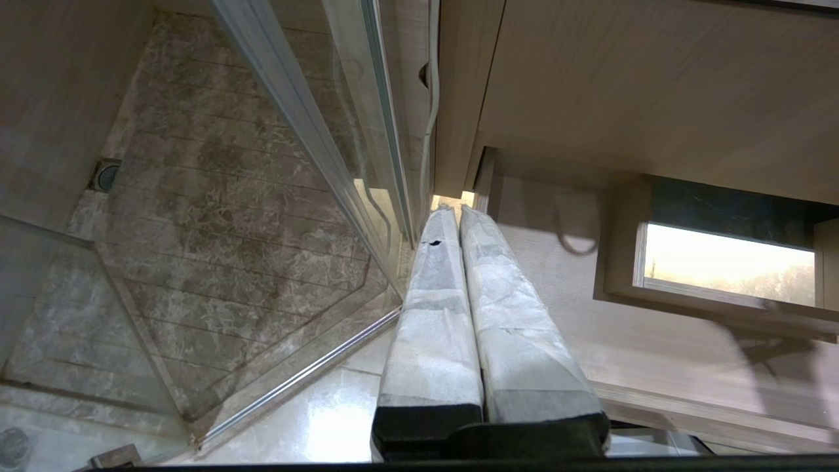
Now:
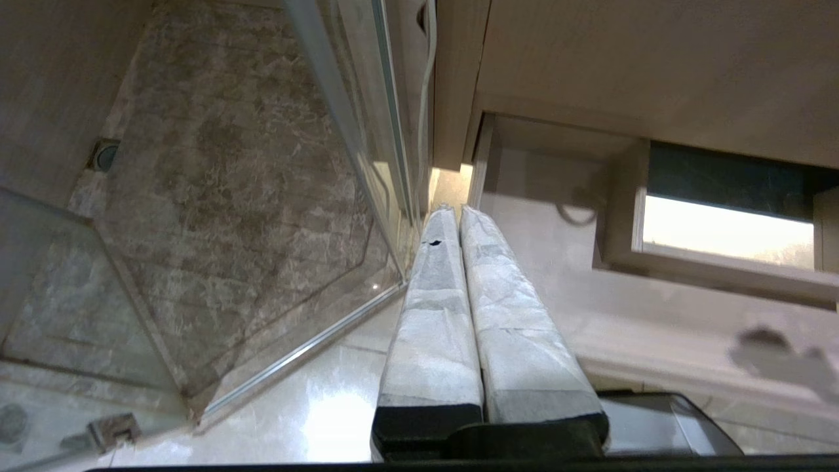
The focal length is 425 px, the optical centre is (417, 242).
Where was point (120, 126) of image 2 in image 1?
[121, 145]
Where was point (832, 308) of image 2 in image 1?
[834, 342]
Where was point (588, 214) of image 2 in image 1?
[590, 243]
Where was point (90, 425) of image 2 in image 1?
[91, 460]
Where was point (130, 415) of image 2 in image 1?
[131, 446]
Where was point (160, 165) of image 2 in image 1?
[161, 186]
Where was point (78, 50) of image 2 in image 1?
[80, 71]
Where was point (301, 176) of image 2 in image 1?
[302, 197]
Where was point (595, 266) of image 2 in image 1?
[596, 297]
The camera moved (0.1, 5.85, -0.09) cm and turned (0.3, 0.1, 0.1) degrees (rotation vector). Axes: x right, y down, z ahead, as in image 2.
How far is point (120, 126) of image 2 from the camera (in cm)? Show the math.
Match in image 1: (121, 145)
Lens distortion: small
With the camera's turn undone = (121, 145) rotated by (-0.3, -0.1, -0.1) degrees = (120, 148)
Disparity in y = 148 - 126 = 22 px
Pixels from centre = 148 - 242 = -94 px
Depth = (focal length * move down - pixels from centre * move ahead) / disparity = (425 * 5.85 - (-94) * (-0.09)) / 22 = (2486.25 - 8.46) / 22 = 2477.79 / 22 = 112.6 cm
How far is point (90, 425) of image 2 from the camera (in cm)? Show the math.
Match in image 1: (91, 460)
Lens distortion: small
With the camera's turn undone = (91, 460) rotated by (-0.3, -0.1, -0.1) degrees = (89, 464)
Disparity in y = 464 - 425 = 39 px
Pixels from centre = 464 - 242 = 222 px
Depth = (focal length * move down - pixels from centre * move ahead) / disparity = (425 * 5.85 - 222 * (-0.09)) / 39 = (2486.25 - (-19.98)) / 39 = 2506.23 / 39 = 64.3 cm
